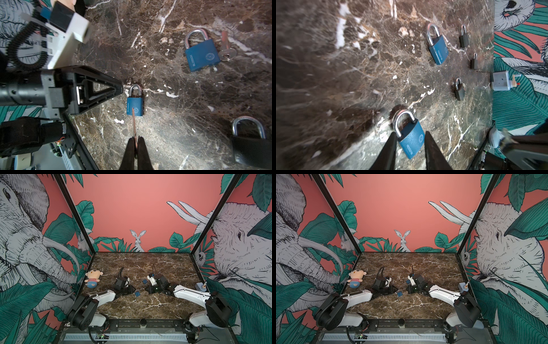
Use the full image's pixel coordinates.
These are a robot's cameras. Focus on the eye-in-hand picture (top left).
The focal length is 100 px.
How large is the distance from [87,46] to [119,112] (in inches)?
10.48

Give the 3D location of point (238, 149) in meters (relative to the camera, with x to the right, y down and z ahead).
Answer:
(0.124, 0.067, 0.113)

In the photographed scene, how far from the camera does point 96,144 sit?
26.5cm

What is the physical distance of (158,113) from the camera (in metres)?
0.180

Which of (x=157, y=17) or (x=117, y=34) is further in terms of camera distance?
(x=117, y=34)

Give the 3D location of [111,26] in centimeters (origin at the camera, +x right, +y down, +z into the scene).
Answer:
(-6.8, -17.2, 28.1)

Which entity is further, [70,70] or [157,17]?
[157,17]

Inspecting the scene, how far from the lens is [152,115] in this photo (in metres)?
0.186

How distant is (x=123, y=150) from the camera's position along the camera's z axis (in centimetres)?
21.4

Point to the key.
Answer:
[133, 123]

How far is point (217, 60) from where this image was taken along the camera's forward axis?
130 millimetres

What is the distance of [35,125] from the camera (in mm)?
281

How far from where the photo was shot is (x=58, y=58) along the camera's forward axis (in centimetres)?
13.6

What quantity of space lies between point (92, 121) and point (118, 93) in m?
0.169

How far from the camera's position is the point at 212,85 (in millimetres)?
141

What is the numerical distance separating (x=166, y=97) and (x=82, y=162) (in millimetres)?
322

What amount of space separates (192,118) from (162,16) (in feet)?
0.627

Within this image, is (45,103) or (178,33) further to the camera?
(178,33)
